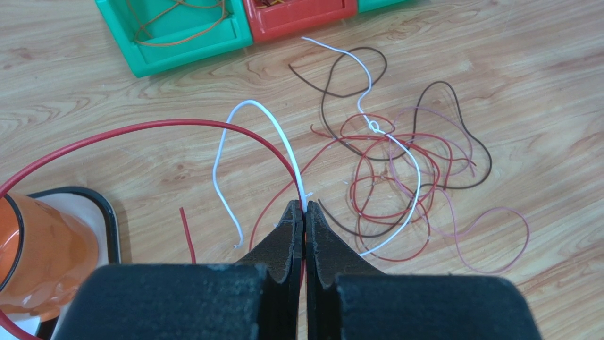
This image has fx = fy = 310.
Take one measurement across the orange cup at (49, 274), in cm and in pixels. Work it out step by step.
Physical size ≈ 8.4 cm
Edge pixels: (49, 206), (49, 319)
Size in the image = 319 − 206 = 113 px
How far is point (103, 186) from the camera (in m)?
0.28
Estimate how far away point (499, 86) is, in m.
0.35
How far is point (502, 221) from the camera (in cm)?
29.3
